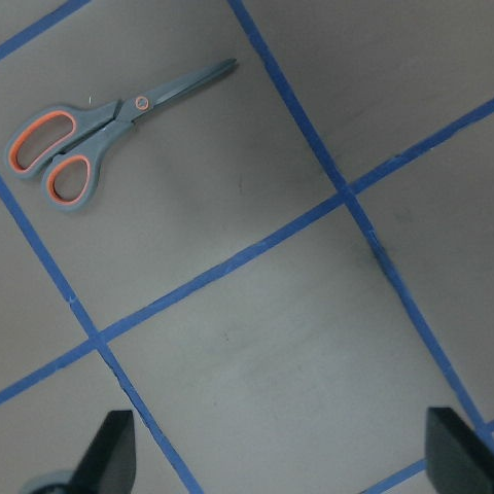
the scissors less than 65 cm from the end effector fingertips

yep

